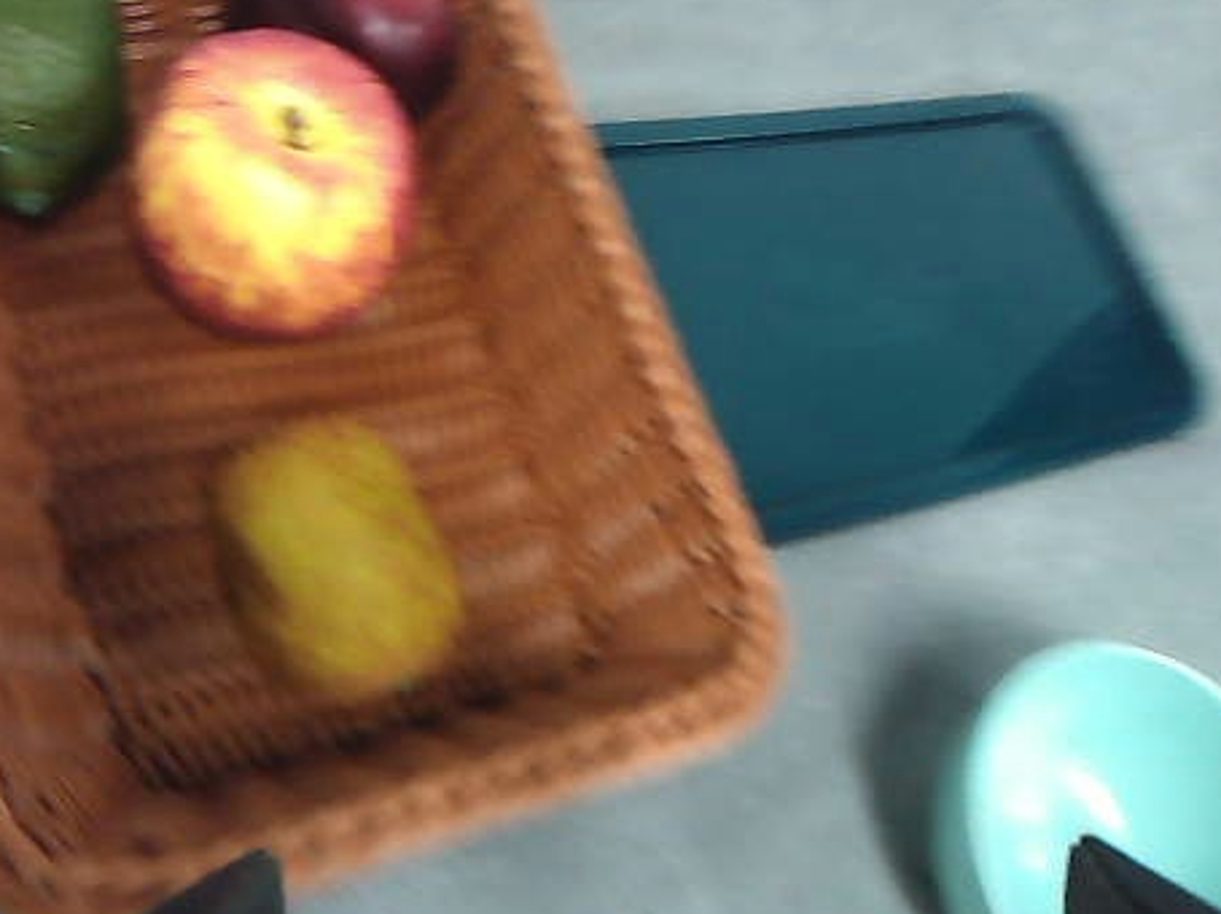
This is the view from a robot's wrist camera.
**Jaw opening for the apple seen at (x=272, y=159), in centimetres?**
Probably around 6.8 cm.

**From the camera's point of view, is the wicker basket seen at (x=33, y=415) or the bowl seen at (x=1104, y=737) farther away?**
I think the bowl.

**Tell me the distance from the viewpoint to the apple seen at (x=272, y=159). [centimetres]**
About 29.5 cm from the camera.

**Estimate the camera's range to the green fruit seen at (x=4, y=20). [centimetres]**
About 29.8 cm.

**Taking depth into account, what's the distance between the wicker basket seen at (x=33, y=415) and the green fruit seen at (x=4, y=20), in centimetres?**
I get 9.6 cm.

